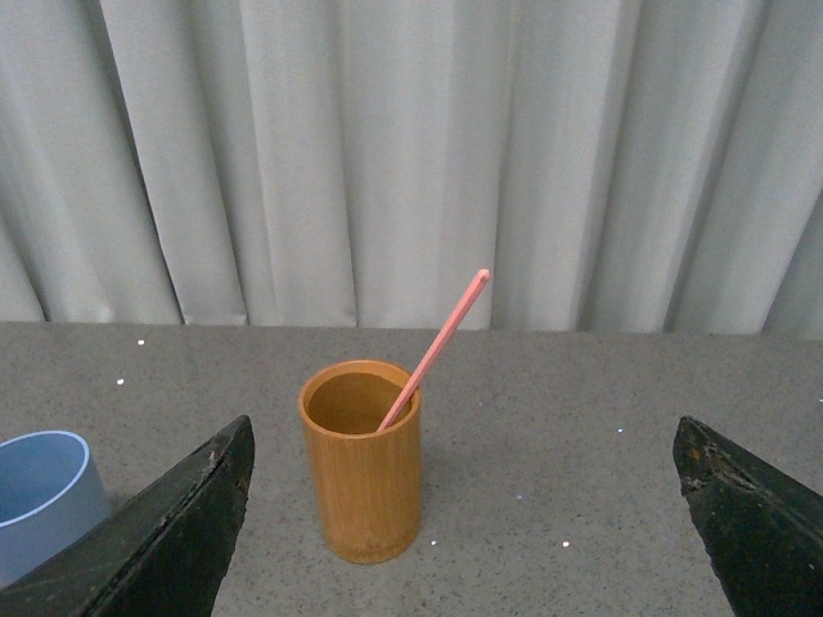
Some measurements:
- How far must the end effector move forward until its tips are level with the blue cup at (41, 489)? Round it. Tell me briefly.
- Looks like 0.17 metres.
- What's the left-right and up-down distance between where the gripper is pointing and the blue cup at (41, 489)? Round it. Answer in a sentence.
- Jog 0.27 metres left and 0.22 metres down.
